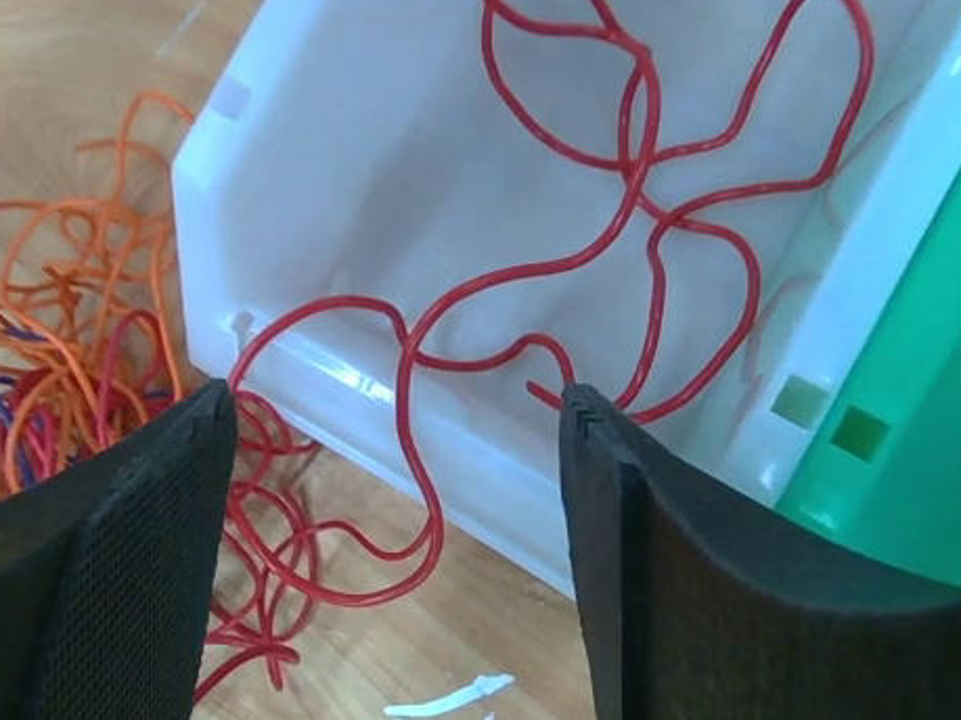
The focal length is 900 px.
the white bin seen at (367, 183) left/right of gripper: left
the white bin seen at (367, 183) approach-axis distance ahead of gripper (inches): 3.4
